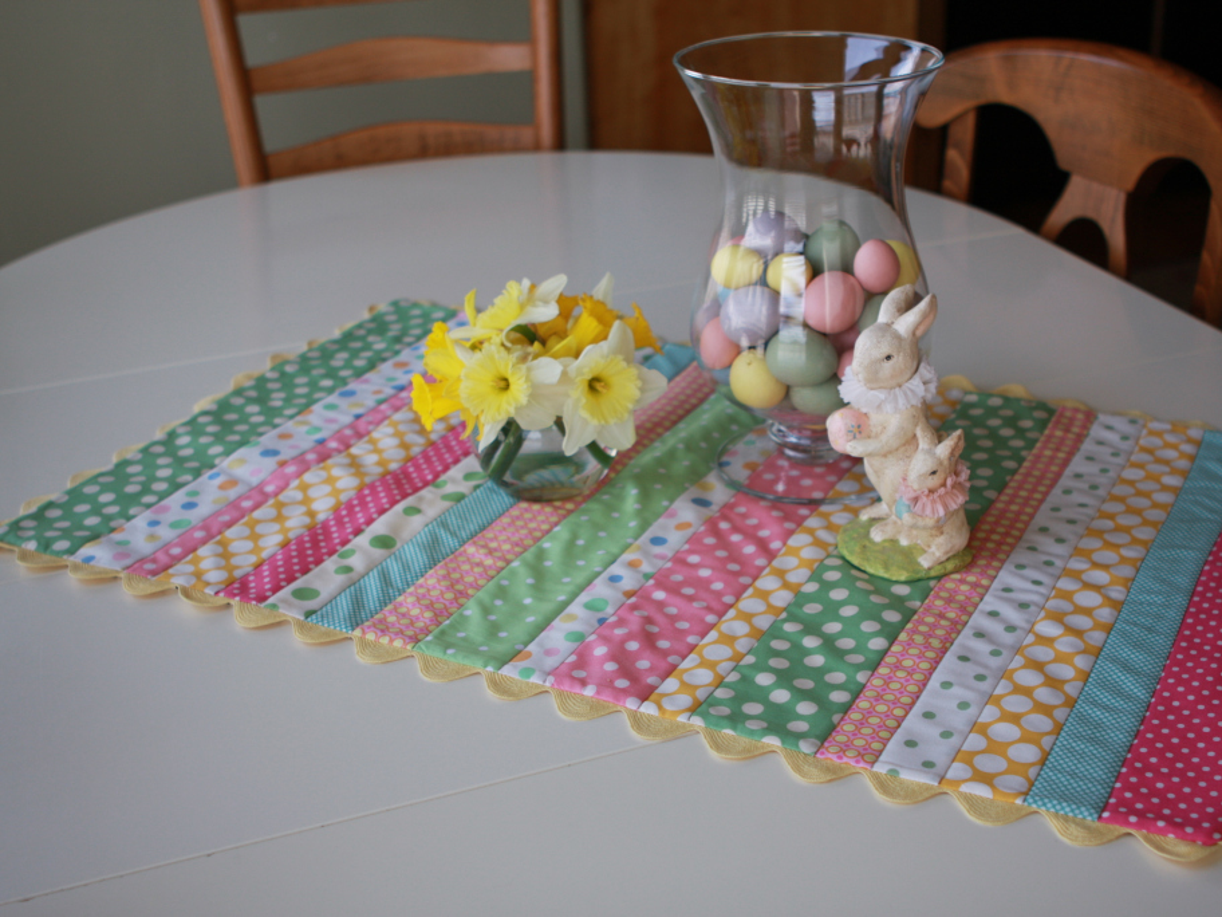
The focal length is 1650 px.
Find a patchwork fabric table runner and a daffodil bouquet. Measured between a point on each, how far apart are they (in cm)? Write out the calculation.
Patchwork fabric table runner: at (759, 589), depth ≈ 104.7 cm
Daffodil bouquet: at (539, 370), depth ≈ 105.3 cm
Gap across the image ≈ 19.7 cm
Depth gap = 105.3 - 104.7 = 0.6 cm
Distance = sqrt(gap across the image^2 + depth gap^2) = sqrt(19.7^2 + 0.6^2) = 19.7 cm
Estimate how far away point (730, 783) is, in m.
0.911
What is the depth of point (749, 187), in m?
1.090
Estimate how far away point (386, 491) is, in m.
1.157
